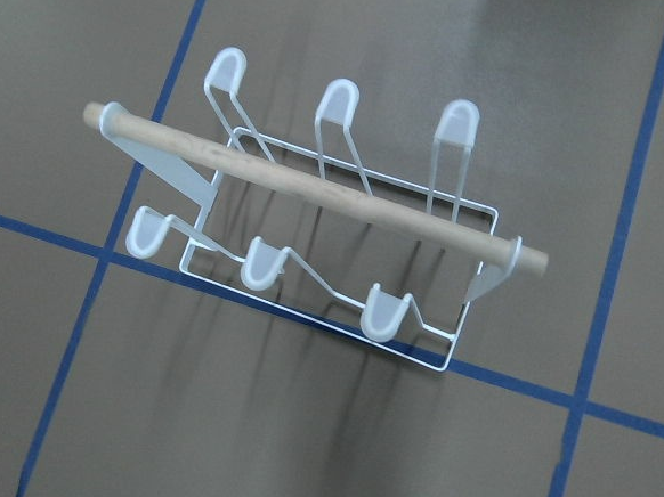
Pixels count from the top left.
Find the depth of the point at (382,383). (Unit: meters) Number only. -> 0.410
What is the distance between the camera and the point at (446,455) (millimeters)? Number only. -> 396
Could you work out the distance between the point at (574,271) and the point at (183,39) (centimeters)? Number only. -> 39.2
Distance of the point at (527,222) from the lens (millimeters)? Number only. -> 417
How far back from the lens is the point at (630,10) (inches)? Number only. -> 17.1
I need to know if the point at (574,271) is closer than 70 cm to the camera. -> yes
